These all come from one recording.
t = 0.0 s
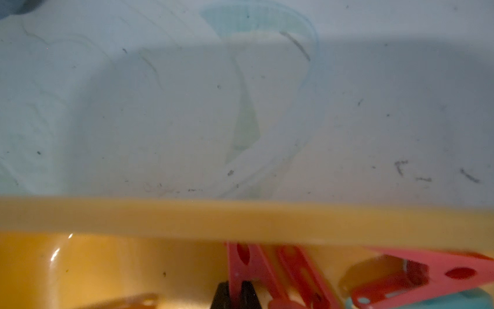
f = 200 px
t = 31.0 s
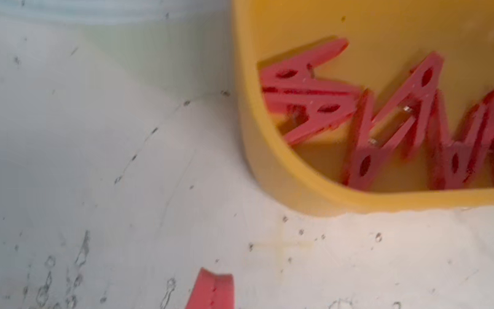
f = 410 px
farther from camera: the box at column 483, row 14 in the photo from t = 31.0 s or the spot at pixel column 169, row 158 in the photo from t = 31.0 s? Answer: box at column 483, row 14 in the photo from t = 31.0 s
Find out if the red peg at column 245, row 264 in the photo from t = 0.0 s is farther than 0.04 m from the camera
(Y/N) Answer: Y.
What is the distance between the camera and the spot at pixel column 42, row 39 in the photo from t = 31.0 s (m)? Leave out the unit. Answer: 0.221
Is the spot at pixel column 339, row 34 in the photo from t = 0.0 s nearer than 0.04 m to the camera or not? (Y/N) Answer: N.
